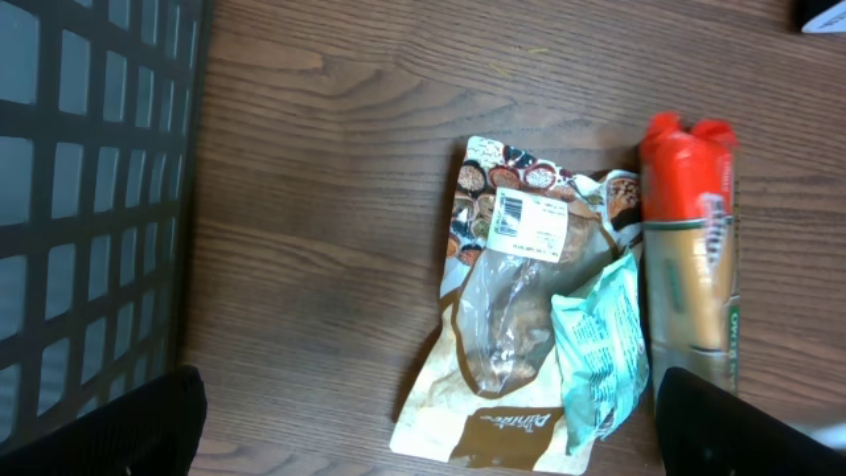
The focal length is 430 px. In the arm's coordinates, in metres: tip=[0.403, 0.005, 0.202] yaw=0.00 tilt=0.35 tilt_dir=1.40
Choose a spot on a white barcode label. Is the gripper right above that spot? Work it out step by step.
White barcode label: pixel (526, 233)
Where the gripper would land: (406, 254)
Error right in the picture ≈ 0.076 m
Error up in the picture ≈ 0.018 m
Picture right, in the arm's axes = (cos(yaw), sin(yaw)) = (cos(0.00), sin(0.00)) = (1.000, 0.000)
Picture up, in the arm's axes = (-sin(yaw), cos(yaw)) = (0.000, 1.000)
Move = error right × picture right + error up × picture up = 0.076 × (1.000, 0.000) + 0.018 × (0.000, 1.000) = (0.076, 0.018) m
New position = tip + move = (0.403, 0.005) + (0.076, 0.018) = (0.479, 0.023) m
Length of the move = √(0.076² + 0.018²) = 0.078 m
Lined up (within 0.02 m)? 0.078 ≥ 0.02, so no
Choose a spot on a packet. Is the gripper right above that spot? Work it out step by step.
Packet: pixel (600, 345)
Where the gripper would land: (406, 254)
Error right in the picture ≈ 0.124 m
Error up in the picture ≈ -0.053 m
Picture right, in the arm's axes = (cos(yaw), sin(yaw)) = (cos(0.00), sin(0.00)) = (1.000, 0.000)
Picture up, in the arm's axes = (-sin(yaw), cos(yaw)) = (0.000, 1.000)
Move = error right × picture right + error up × picture up = 0.124 × (1.000, 0.000) + (-0.053) × (0.000, 1.000) = (0.124, -0.053) m
New position = tip + move = (0.403, 0.005) + (0.124, -0.053) = (0.527, -0.048) m
Length of the move = √(0.124² + (-0.053)²) = 0.135 m
Lined up (within 0.02 m)? 0.135 ≥ 0.02, so no
